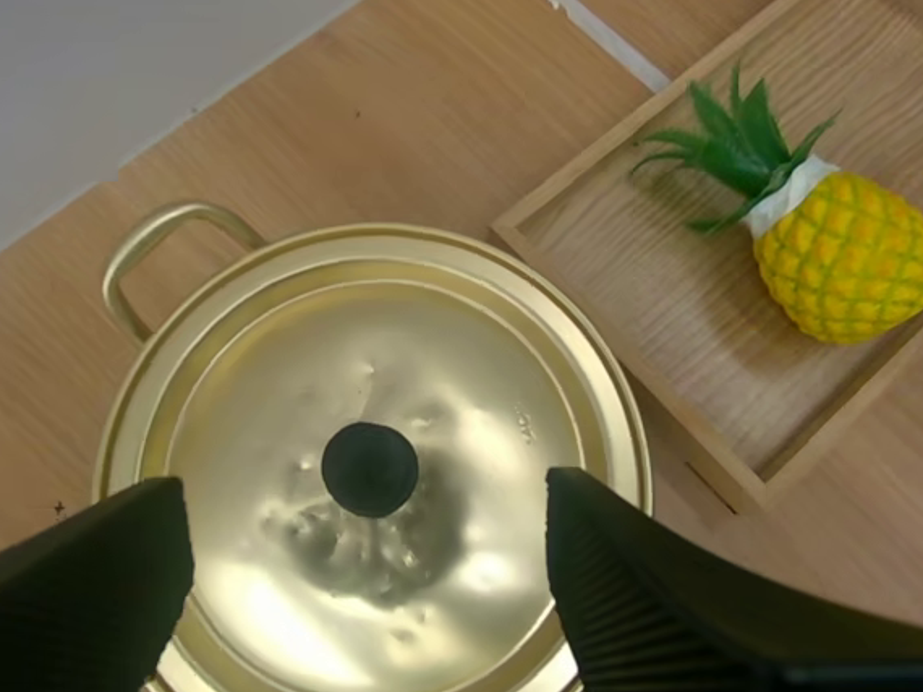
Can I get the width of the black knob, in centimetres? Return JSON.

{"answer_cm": 2.7}

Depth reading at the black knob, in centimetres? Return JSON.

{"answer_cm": 16.5}

